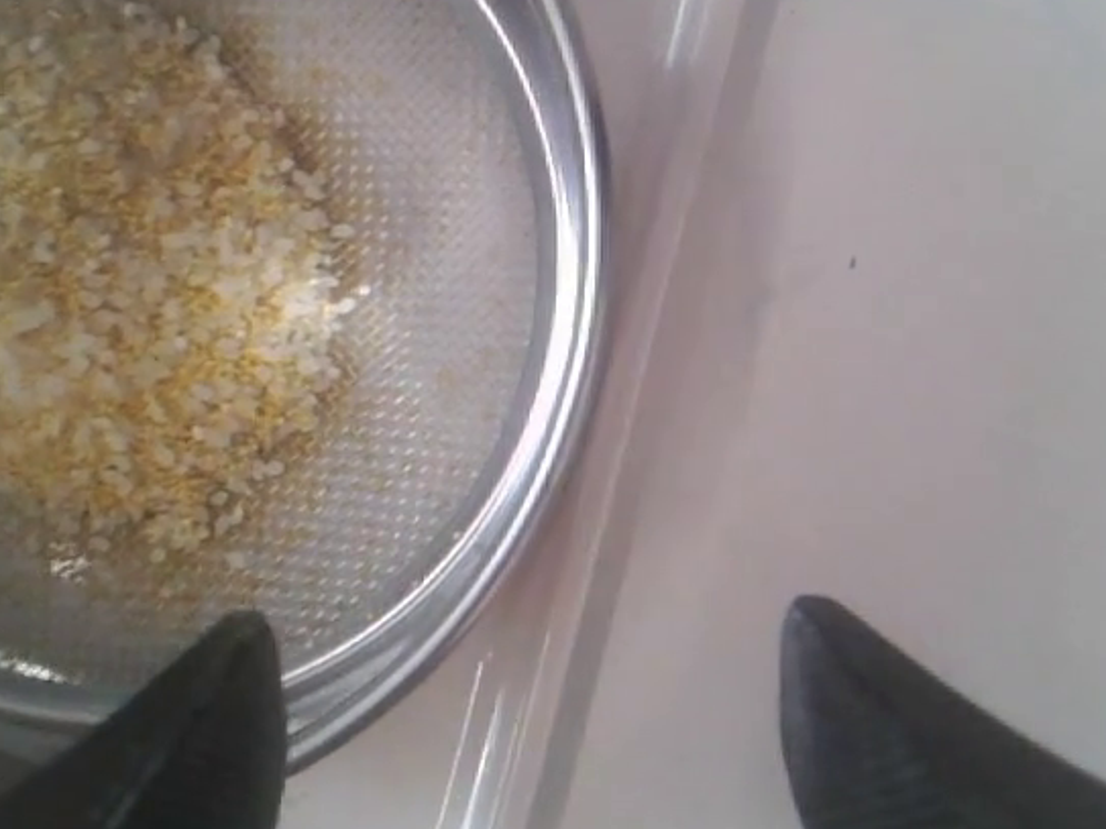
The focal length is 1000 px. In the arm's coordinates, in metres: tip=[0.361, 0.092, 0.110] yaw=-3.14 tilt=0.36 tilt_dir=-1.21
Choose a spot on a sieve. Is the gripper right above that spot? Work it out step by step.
Sieve: pixel (428, 86)
Going straight down, the gripper lands at: (567, 568)
Gap right in the image: about -0.031 m
Gap up in the image: about 0.099 m
Image right, in the arm's axes = (cos(yaw), sin(yaw)) = (cos(-3.14), sin(-3.14)) = (-1.000, -0.002)
Image up, in the arm's axes = (-sin(yaw), cos(yaw)) = (0.002, -1.000)
Move = gap right * image right + gap up * image up = -0.031 * (-1.000, -0.002) + 0.099 * (0.002, -1.000) = (0.031, -0.099) m
Target = tip + move = (0.361, 0.092) + (0.031, -0.099) = (0.392, -0.007) m
Length of the move = sqrt(0.031^2 + (-0.099)^2) = 0.104 m
Lined up (within 0.02 m)? 0.104 >= 0.02, so no
